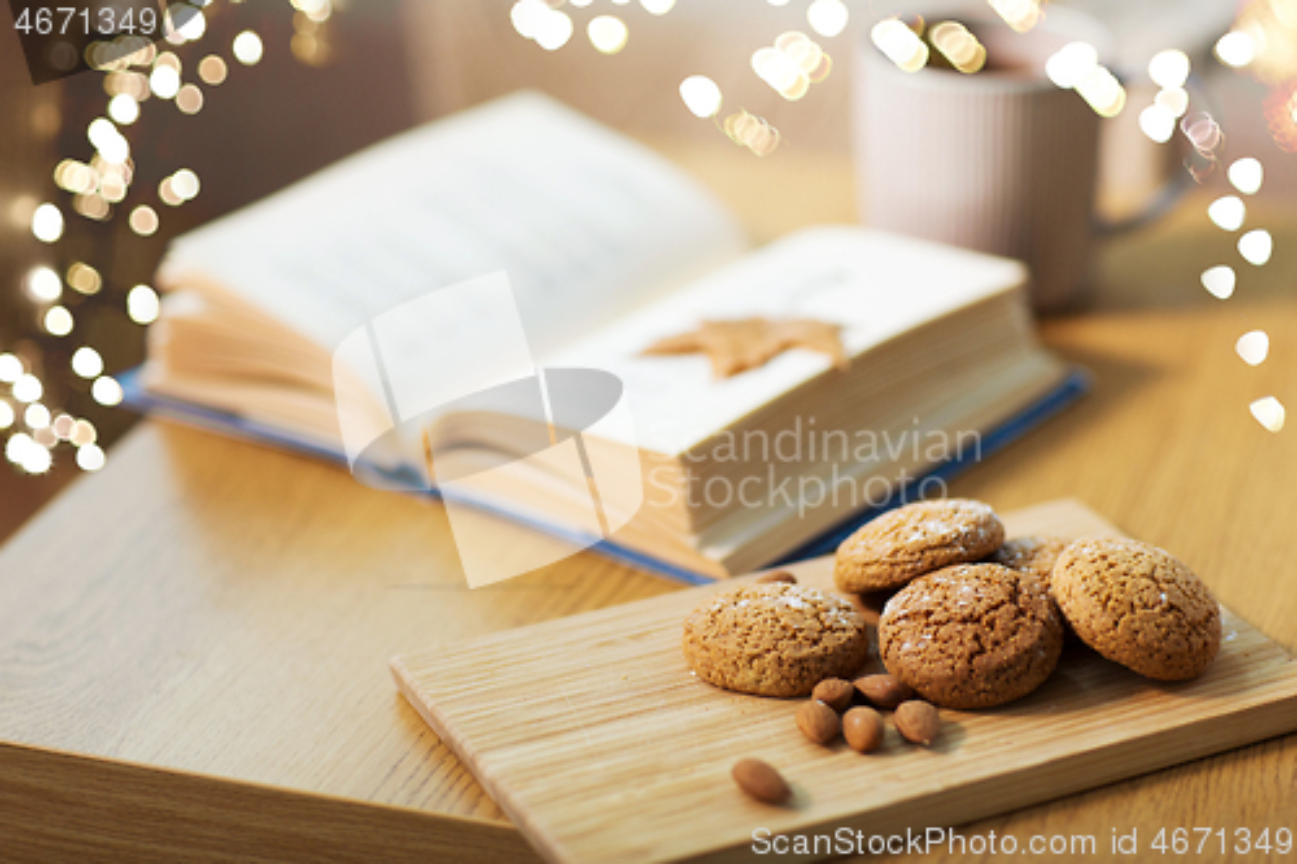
**Work out how far the open book is from the camera's viewpoint.**
About 65.7 centimetres.

**Work out how far the sugar dusted cookie at pixel (774, 639) is from the camera's viewpoint.**
About 50.5 centimetres.

**Work out how far the spot at pixel (621, 167) is from the camera's viewpoint.**
About 72.3 centimetres.

**Work out how far the spot at pixel (1210, 494) is from the camera's viewpoint.**
About 60.6 centimetres.

